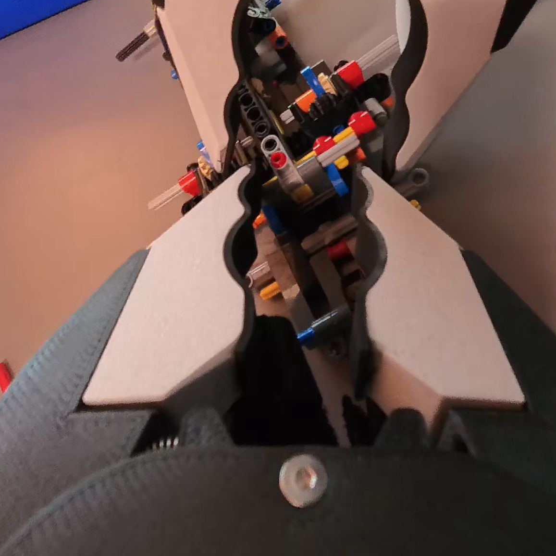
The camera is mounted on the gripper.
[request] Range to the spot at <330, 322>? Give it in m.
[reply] 0.137 m
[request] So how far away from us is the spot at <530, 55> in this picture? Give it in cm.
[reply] 13.8 cm
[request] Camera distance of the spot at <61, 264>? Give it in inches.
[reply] 8.4 in
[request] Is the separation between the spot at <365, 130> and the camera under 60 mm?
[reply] no
